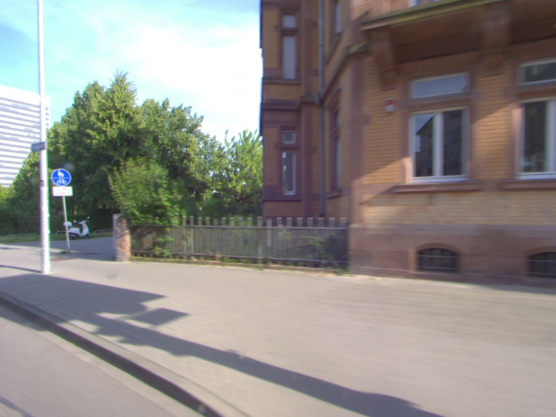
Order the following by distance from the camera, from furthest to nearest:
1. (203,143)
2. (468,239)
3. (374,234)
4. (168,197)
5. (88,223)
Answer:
(203,143) > (88,223) > (168,197) > (374,234) > (468,239)

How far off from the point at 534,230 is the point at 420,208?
201 cm

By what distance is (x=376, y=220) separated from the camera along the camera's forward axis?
784 cm

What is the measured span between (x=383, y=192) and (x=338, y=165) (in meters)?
2.89

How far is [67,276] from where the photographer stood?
8.55 meters

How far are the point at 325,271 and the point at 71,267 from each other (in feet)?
21.9

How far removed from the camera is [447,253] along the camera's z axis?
24.0 feet

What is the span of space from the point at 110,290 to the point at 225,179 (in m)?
37.8

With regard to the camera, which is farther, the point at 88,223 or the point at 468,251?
the point at 88,223

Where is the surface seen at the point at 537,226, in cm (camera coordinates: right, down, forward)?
(468, 31, 644)

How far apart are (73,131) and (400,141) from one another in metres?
33.0

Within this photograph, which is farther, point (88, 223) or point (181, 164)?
point (181, 164)

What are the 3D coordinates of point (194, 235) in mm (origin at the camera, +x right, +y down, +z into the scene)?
(-2290, 709, 10313)

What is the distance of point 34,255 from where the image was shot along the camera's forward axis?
1317cm

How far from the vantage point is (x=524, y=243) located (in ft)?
21.3

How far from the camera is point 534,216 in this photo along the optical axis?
6.49m

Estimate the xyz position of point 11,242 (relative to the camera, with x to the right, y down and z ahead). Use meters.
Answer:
(-13.26, 1.65, 19.22)

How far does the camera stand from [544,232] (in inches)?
249

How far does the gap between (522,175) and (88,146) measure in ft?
113

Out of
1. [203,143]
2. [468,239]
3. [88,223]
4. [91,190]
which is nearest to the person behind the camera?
[468,239]

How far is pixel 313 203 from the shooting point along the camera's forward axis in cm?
1151

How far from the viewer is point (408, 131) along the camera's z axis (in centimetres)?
760

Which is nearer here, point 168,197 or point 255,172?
point 168,197
